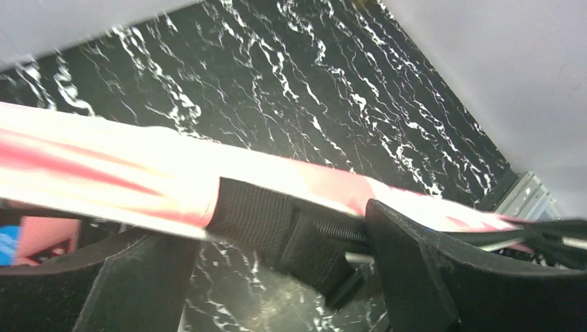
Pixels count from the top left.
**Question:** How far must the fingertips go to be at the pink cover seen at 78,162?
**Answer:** ~0.087 meters.

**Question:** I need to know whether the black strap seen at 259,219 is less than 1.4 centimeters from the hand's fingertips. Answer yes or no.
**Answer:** No.

